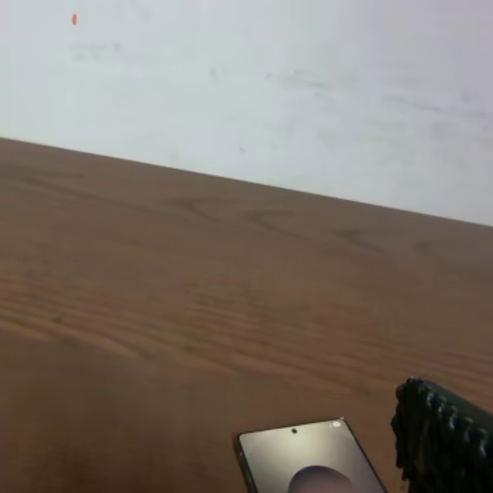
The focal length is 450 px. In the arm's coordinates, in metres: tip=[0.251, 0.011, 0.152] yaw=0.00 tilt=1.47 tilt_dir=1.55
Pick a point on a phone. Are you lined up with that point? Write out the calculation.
Phone: pixel (301, 458)
Where the gripper would land if it went straight down: below the image
Error right in the image ≈ 0.093 m
Error up in the image ≈ 0.093 m
Image right, in the arm's axes = (cos(yaw), sin(yaw)) = (cos(0.00), sin(0.00)) = (1.000, 0.000)
Image up, in the arm's axes = (-sin(yaw), cos(yaw)) = (0.000, 1.000)
Move = error right × image right + error up × image up = 0.093 × (1.000, 0.000) + 0.093 × (0.000, 1.000) = (0.093, 0.093) m
Target = tip + move = (0.251, 0.011) + (0.093, 0.093) = (0.344, 0.104) m
Distance to move = √(0.093² + 0.093²) = 0.132 m
Lined up (within 0.02 m)? 0.132 ≥ 0.02, so no
